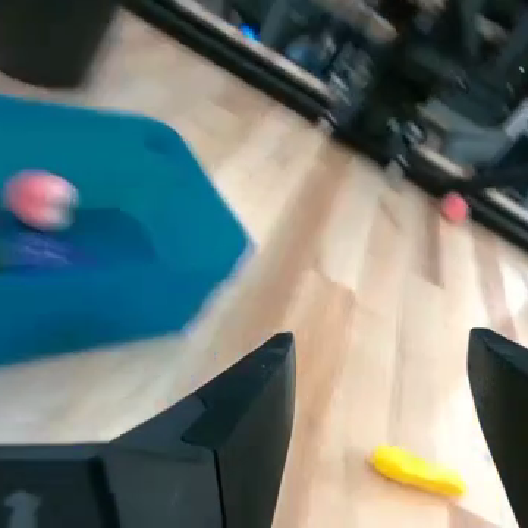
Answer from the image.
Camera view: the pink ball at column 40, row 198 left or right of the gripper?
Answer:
left
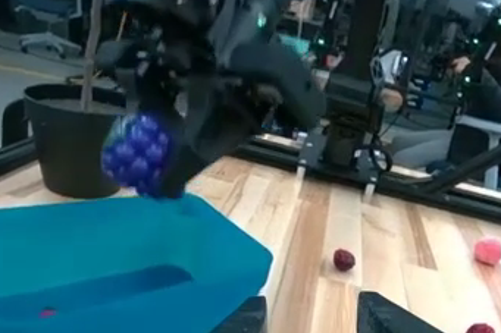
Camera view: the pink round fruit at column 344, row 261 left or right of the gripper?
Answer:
right
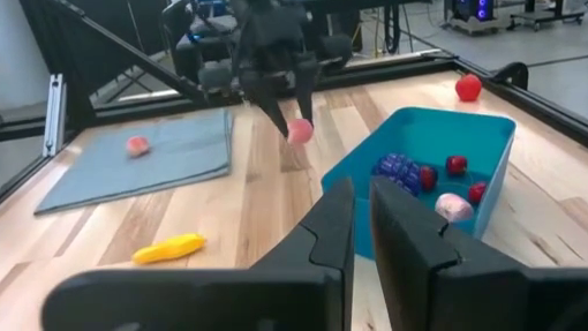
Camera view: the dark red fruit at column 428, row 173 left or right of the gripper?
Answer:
right
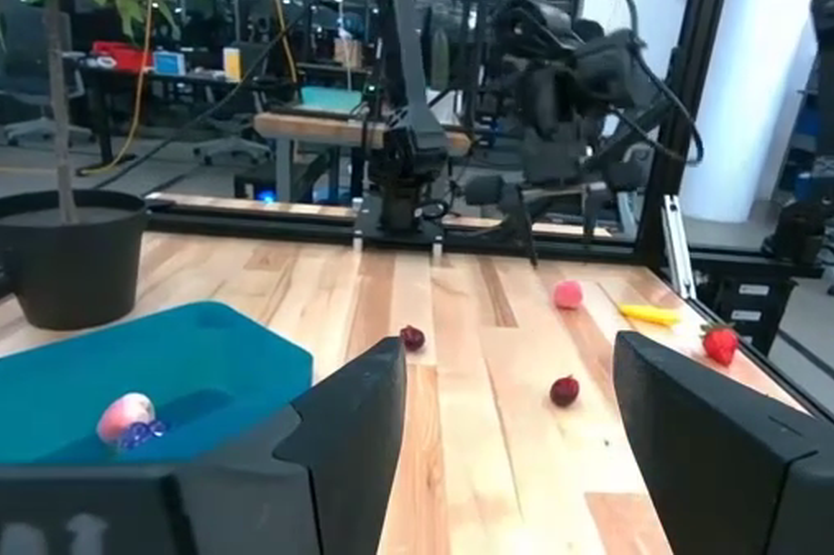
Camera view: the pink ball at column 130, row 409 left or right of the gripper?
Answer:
left
